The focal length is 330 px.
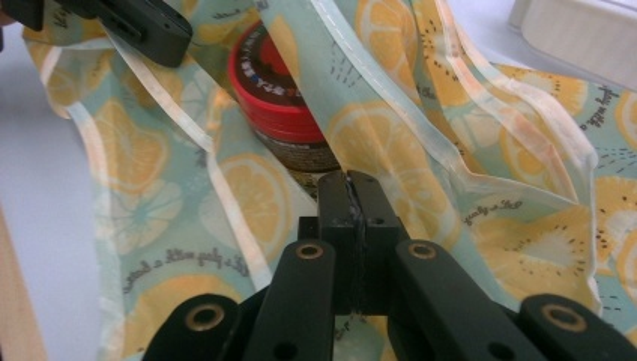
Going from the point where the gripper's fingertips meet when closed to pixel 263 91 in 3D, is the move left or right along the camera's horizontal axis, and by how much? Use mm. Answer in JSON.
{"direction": "left", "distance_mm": 27}

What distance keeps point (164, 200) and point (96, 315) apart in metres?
0.067

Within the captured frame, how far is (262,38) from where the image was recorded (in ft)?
0.383

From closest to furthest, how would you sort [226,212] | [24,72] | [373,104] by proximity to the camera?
1. [373,104]
2. [226,212]
3. [24,72]

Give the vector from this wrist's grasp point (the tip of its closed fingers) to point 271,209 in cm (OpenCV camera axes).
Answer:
(-2.7, 0.5, 1.3)

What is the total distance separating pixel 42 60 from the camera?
18.1cm

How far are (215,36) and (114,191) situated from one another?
103mm

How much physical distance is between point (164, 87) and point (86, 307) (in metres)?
0.118

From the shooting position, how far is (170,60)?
170mm

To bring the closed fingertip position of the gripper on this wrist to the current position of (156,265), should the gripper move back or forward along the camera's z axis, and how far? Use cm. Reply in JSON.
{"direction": "forward", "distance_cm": 2.1}

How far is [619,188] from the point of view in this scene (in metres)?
0.137

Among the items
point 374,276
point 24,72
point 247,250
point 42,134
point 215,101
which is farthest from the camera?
point 24,72

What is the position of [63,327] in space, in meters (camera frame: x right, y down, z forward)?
(-0.124, 0.072, 0.158)

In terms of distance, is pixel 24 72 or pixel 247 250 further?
pixel 24 72

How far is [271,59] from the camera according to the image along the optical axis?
0.117 meters

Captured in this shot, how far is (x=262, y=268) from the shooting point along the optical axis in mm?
110

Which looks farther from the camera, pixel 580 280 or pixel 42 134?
pixel 42 134

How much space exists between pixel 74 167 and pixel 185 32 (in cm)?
12.0

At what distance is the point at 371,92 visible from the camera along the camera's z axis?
9.7cm

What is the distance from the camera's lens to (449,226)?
0.319ft

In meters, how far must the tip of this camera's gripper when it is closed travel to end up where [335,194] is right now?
0.022

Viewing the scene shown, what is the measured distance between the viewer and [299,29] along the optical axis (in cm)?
10.7

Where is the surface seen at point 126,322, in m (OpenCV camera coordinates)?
(-0.071, 0.053, 0.121)

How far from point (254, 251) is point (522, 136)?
124 millimetres

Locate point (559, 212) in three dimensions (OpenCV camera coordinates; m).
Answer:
(0.100, 0.014, 0.134)

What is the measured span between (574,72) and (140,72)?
24.8cm
